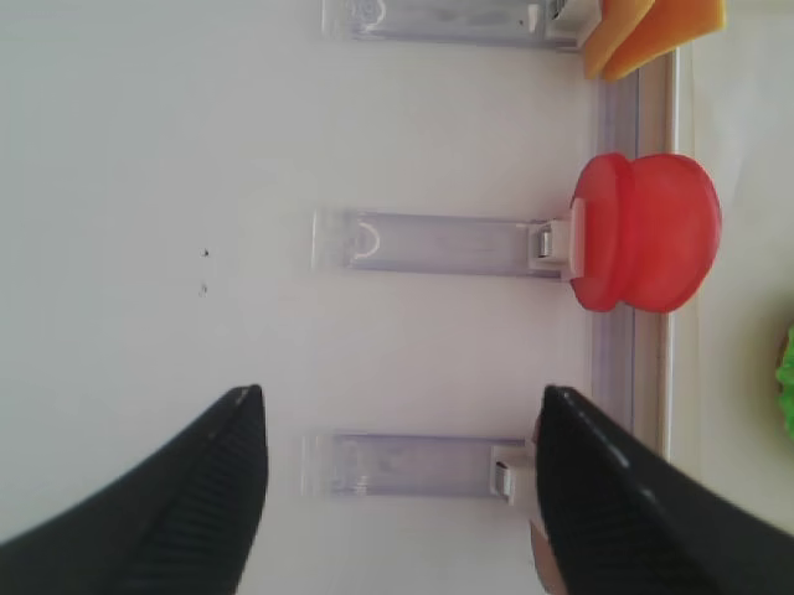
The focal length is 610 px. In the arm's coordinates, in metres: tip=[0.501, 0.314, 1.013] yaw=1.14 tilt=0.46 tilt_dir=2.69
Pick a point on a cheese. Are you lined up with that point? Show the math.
Cheese: at (671, 24)
Going straight down, the gripper lands at: (392, 351)
Gap right in the image ≈ 0.137 m
Gap up in the image ≈ 0.163 m
Image right, in the arm's axes = (cos(yaw), sin(yaw)) = (cos(1.14), sin(1.14)) = (0.418, 0.909)
Image up, in the arm's axes = (-sin(yaw), cos(yaw)) = (-0.909, 0.418)
Move = gap right × image right + gap up × image up = 0.137 × (0.418, 0.909) + 0.163 × (-0.909, 0.418) = (-0.091, 0.193) m
Goal = tip + move = (0.501, 0.314) + (-0.091, 0.193) = (0.410, 0.507) m
Distance to move = √((-0.091)² + 0.193²) = 0.213 m
Lined up (within 0.02 m)? 0.213 ≥ 0.02, so no
